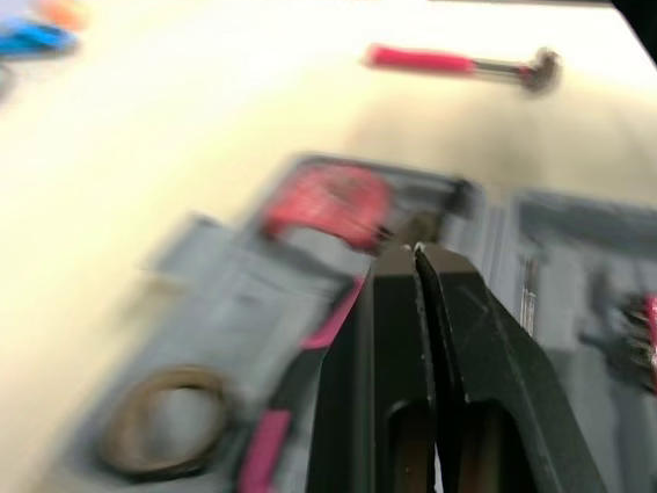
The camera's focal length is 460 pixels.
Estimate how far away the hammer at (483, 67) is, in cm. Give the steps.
Actual size: about 17.1 cm
Edge pixels: (372, 66), (556, 69)
Size in the image = sqrt((556 - 372)^2 + (69 - 66)^2) = 184 px
Distance from the camera = focal length * actual size / size in the image = 460 * 17.1 / 184 = 42.8 cm
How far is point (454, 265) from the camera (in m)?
0.080
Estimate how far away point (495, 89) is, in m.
0.396
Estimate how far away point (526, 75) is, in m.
0.408
